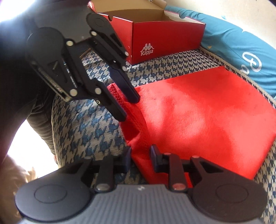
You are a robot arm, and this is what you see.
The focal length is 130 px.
Input: Distance of the bag seen at (x=198, y=117) from the lens? [inches]
Output: 7.3 inches.
Input: Give the depth of the surface at (x=181, y=191) relative to the camera. [inches]
Output: 2.0 inches.
Input: Depth of the open red Kappa shoebox seen at (x=163, y=39) minus depth of the surface at (x=173, y=102)? [inches]
Output: 3.8 inches.
